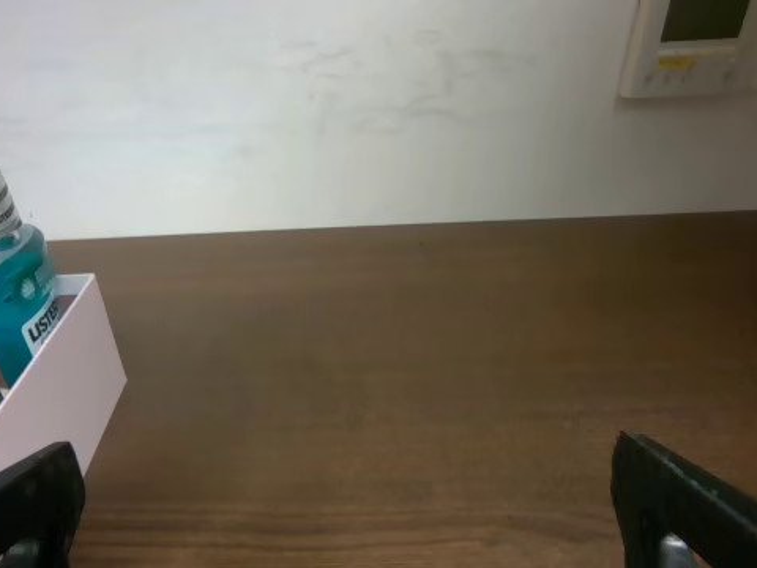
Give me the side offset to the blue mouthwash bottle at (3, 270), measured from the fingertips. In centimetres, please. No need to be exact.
From here, 17 centimetres left.
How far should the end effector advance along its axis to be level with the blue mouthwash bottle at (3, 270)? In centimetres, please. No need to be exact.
Approx. 17 centimetres.
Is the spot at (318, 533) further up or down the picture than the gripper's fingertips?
In the picture, the spot at (318, 533) appears further down.
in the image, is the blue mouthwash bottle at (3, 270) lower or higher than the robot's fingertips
In the image, the blue mouthwash bottle at (3, 270) appears higher than the robot's fingertips.
